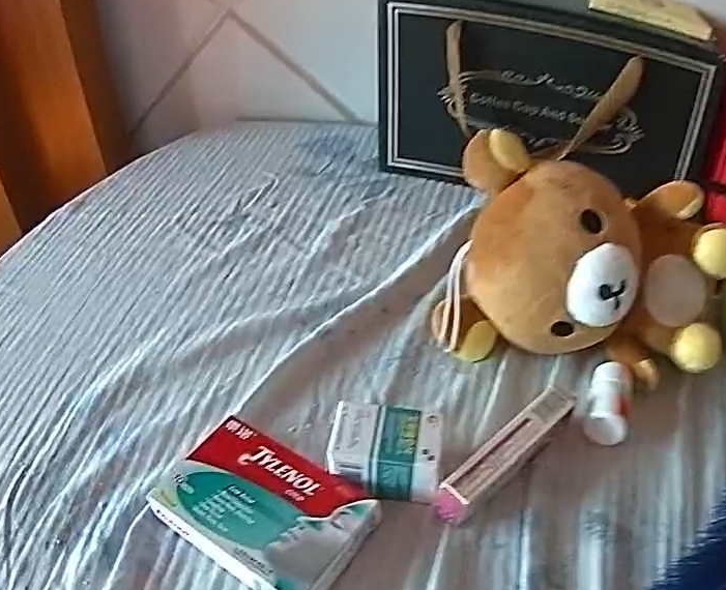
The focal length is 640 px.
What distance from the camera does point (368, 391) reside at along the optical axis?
1.288 feet

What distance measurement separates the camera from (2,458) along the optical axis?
0.358 meters

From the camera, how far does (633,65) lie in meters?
0.440

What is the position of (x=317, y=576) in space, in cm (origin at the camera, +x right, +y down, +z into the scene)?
(-2.2, 13.4, 28.3)

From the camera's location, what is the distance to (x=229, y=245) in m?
0.514

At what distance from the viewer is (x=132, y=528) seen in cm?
31.9

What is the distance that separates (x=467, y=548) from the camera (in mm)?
308

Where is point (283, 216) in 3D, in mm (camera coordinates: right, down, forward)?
(-67, -68, 542)

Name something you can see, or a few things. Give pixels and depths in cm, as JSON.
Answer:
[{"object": "Tylenol box", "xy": [265, 518], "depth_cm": 30.6}, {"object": "brown bear plush", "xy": [579, 269], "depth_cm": 34.5}]

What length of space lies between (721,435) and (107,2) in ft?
2.388

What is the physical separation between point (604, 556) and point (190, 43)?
643 millimetres

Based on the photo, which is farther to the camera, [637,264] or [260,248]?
[260,248]

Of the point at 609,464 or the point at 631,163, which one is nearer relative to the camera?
the point at 609,464

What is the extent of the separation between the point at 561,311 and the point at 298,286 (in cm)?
19.7

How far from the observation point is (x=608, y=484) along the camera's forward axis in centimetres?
33.7

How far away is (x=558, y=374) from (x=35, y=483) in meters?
0.340

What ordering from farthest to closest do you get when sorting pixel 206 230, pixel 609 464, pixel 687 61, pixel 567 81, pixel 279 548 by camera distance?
pixel 206 230, pixel 567 81, pixel 687 61, pixel 609 464, pixel 279 548

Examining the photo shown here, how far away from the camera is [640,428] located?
0.367 metres
